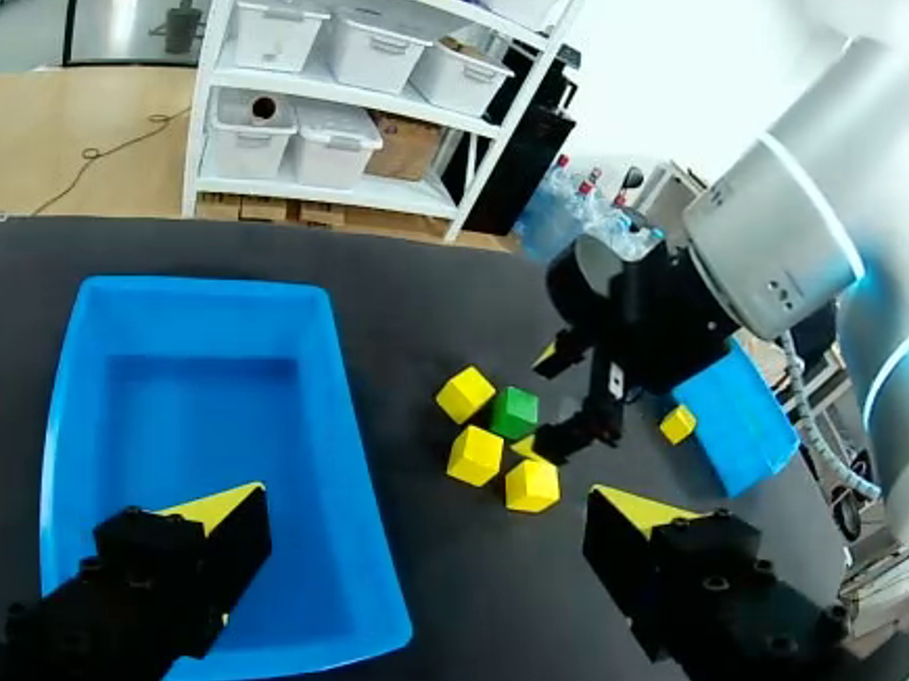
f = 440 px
- Given a 20 millimeters finger opening, is the yellow cube located at column 477, row 452 too wide? Write 1 for yes and 0 for no.
- 1
- What should the robot do to move the green cube located at column 515, row 416 to where the yellow cube located at column 477, row 452 is? Give the distances along the camera's left/right, up/down and forward/back.
- Left: 35 millimeters, then down: 18 millimeters, then back: 38 millimeters
- Using the wrist camera's axes, express the position of the green cube located at column 515, row 416 relative to the small yellow block located at column 462, row 395 as left/right, up/down and forward/back distances.
- Right: 43 millimeters, then down: 18 millimeters, then forward: 3 millimeters
